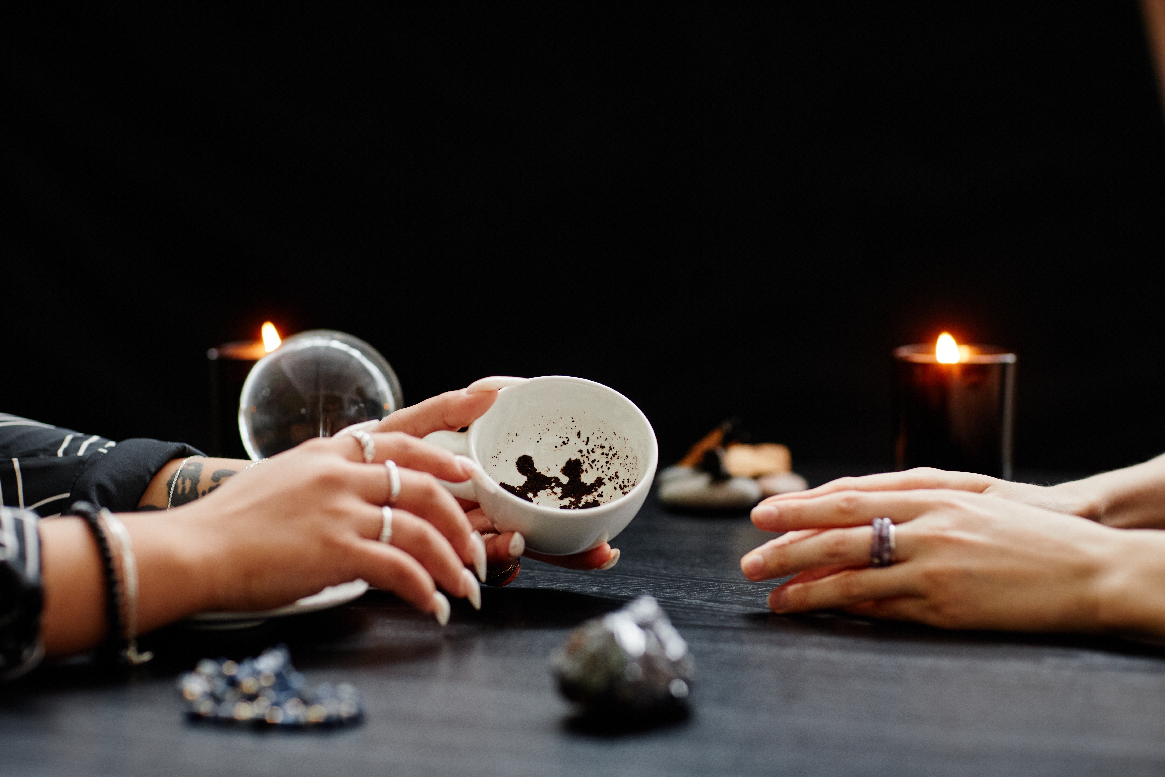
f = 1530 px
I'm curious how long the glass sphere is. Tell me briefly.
Estimated 10.0 cm.
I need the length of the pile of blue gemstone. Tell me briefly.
Approximately 7.6 cm.
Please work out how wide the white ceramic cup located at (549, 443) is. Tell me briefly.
9.4 cm, roughly.
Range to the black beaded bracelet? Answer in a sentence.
I'd say 66.0 cm.
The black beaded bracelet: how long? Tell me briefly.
Roughly 6.6 cm.
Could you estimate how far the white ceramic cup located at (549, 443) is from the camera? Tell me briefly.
Approximately 82.0 cm.
